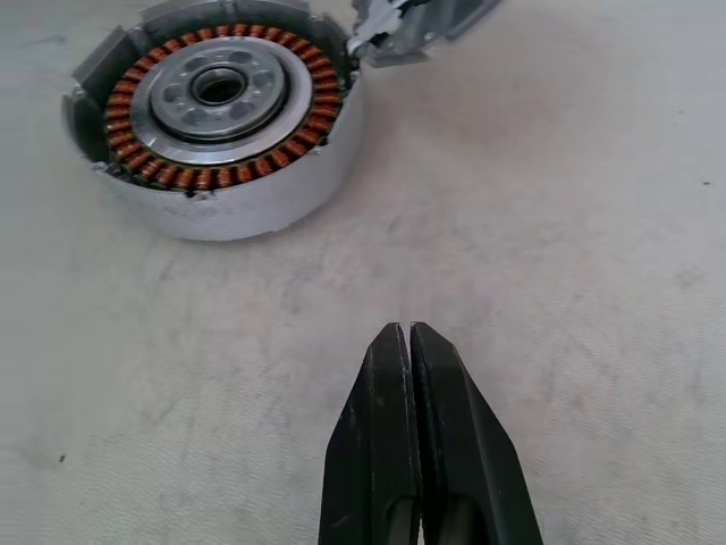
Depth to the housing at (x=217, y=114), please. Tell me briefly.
I'd estimate 138mm.
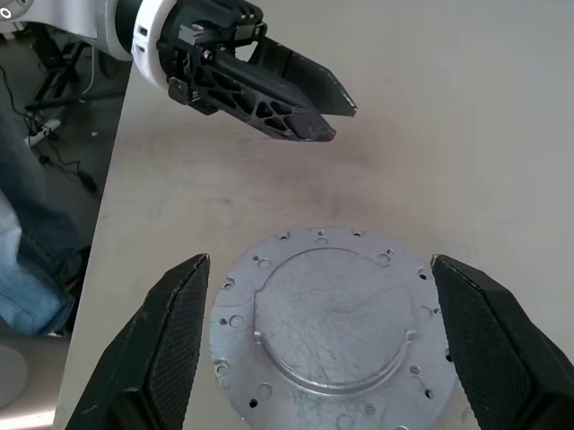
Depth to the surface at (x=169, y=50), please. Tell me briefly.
I'd estimate 172mm.
